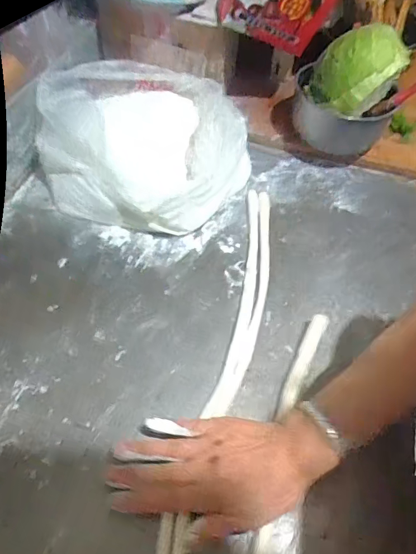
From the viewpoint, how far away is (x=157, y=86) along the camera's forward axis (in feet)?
2.21

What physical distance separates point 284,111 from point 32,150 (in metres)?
0.40

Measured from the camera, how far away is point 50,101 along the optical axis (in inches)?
22.81

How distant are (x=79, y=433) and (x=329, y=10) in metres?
0.68

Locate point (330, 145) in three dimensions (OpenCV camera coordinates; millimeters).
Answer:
(192, -206, 672)

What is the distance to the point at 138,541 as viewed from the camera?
390 millimetres

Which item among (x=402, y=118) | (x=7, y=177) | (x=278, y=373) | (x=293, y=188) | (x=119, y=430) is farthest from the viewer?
(x=402, y=118)

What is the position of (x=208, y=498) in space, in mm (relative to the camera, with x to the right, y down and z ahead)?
(0, 201, 388)

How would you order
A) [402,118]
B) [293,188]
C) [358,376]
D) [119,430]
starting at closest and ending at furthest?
[358,376] → [119,430] → [293,188] → [402,118]

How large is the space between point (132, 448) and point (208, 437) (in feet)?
0.25

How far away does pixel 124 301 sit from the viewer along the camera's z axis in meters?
0.54

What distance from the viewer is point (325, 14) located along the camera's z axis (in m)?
0.65

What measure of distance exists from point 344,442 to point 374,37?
0.53 m

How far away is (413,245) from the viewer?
0.62 meters

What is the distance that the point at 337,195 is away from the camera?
67.4 centimetres

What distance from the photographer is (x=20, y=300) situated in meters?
0.53

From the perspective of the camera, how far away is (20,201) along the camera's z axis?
62.6cm

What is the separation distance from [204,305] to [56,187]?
0.28m

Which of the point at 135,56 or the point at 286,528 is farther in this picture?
the point at 135,56

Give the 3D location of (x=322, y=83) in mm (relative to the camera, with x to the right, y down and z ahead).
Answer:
(167, -281, 622)

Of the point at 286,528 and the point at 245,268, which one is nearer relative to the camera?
the point at 286,528

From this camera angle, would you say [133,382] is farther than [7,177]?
No
